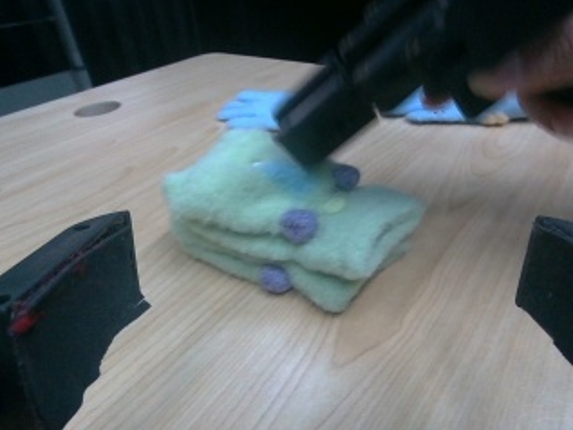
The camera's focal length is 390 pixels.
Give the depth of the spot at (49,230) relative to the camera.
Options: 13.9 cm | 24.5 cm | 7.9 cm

24.5 cm

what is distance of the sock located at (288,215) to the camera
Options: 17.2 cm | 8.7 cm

17.2 cm

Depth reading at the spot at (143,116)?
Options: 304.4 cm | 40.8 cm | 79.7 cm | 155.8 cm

40.8 cm

